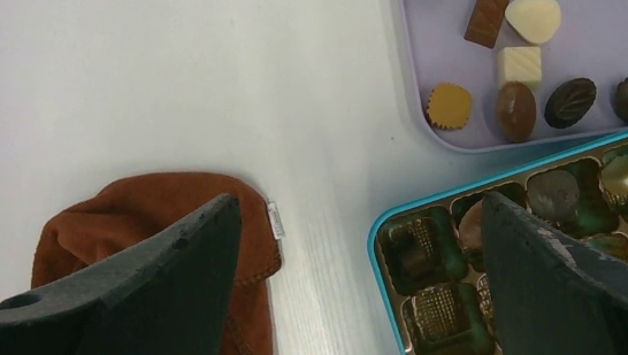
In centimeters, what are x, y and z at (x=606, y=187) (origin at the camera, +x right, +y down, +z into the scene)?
(16.7, 0.6, 26.9)

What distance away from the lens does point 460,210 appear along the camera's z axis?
0.887 feet

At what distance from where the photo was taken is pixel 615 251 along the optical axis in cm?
26.7

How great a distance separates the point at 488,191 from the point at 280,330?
0.158 m

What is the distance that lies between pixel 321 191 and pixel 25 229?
0.205m

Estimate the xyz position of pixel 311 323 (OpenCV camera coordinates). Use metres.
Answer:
(-0.001, 0.092, 0.323)

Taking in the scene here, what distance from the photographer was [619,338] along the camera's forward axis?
0.066 metres

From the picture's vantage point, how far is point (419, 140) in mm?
320

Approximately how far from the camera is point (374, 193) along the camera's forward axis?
32.3 centimetres

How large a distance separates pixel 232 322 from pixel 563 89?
0.250 m

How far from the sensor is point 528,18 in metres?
0.296

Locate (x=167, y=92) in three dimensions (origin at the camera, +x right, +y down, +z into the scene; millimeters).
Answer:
(-101, -60, 353)

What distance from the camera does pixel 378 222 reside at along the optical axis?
26.5 cm

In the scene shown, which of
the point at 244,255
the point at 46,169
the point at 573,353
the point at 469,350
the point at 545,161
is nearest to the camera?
the point at 573,353

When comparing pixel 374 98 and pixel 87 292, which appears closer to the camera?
pixel 87 292

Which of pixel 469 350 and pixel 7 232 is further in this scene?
pixel 7 232

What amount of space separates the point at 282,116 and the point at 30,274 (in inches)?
7.86

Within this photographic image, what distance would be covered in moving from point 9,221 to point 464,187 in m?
0.306

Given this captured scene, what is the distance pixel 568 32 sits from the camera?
0.306m

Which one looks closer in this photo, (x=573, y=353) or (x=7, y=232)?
(x=573, y=353)

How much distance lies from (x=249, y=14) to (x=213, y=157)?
0.103 m

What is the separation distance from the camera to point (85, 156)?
359 mm

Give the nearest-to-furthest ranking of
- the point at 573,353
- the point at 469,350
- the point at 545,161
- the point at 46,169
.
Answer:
the point at 573,353
the point at 545,161
the point at 469,350
the point at 46,169
